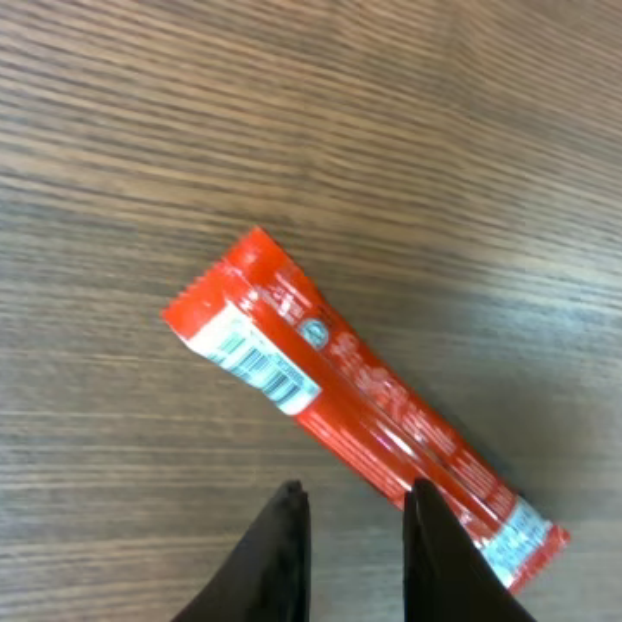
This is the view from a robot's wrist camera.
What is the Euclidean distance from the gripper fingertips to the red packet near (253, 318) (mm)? 61mm
